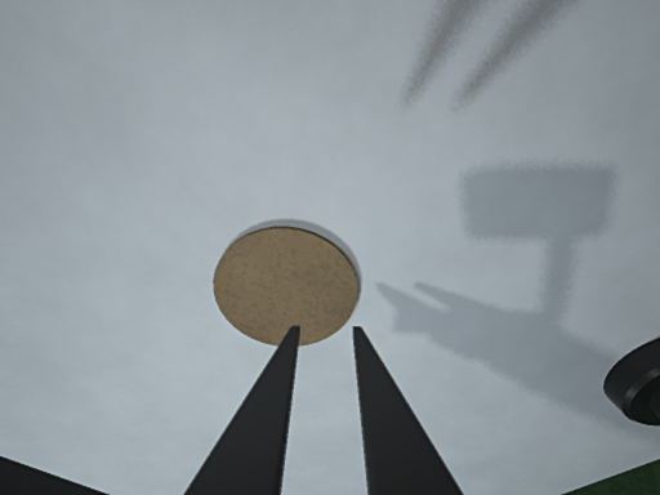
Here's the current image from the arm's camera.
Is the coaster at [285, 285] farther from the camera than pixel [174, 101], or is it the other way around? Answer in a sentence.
Between the coaster at [285, 285] and pixel [174, 101], the more distant from the lens is the coaster at [285, 285].
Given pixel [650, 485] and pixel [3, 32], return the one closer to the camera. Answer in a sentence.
Measured from the camera, the closer of pixel [650, 485] and pixel [3, 32] is pixel [3, 32].
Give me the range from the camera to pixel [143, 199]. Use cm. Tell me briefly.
Pixel [143, 199] has a depth from the camera of 16.0 centimetres.
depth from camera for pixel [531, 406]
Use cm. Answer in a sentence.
From where the picture was taken, pixel [531, 406] is about 25.3 centimetres away.
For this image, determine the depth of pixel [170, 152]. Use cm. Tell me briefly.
Measured from the camera, pixel [170, 152] is 14.9 centimetres away.
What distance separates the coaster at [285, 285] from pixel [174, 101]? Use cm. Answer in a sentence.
As the crow flies, the coaster at [285, 285] to pixel [174, 101] is 11.8 centimetres.
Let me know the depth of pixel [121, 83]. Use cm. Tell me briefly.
Pixel [121, 83] lies at roughly 13.4 centimetres from the camera.
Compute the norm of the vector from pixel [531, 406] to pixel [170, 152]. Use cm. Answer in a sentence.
Taking depth into account, pixel [531, 406] and pixel [170, 152] are 34.8 centimetres apart.
